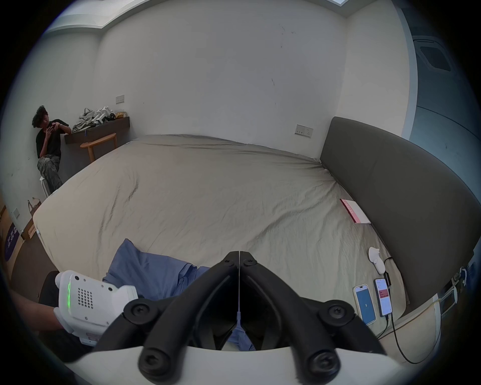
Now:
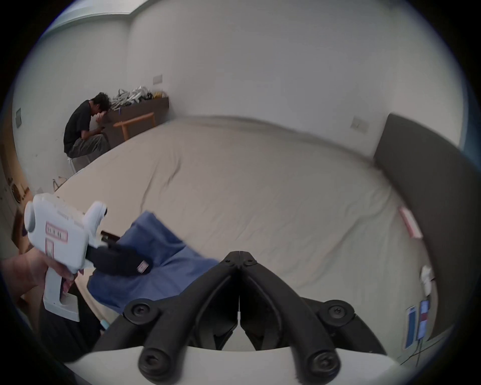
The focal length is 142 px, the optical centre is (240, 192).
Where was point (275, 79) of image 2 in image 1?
[223, 97]
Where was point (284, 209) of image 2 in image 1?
[216, 212]
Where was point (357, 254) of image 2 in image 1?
[281, 243]
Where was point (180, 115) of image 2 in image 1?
[139, 135]
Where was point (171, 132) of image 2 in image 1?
[131, 153]
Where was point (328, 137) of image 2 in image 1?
[274, 146]
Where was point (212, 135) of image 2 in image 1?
[165, 155]
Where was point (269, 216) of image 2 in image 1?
[203, 219]
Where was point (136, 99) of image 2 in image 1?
[100, 120]
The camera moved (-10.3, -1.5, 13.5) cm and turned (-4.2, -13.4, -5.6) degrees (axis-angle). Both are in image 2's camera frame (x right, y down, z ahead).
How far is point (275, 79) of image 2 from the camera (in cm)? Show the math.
In image 1: (223, 97)
Lens distortion: too large to triangulate
Depth ≈ 93.0 cm
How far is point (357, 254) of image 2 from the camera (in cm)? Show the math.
In image 1: (281, 243)
Lens distortion: too large to triangulate
Depth ≈ 28.9 cm
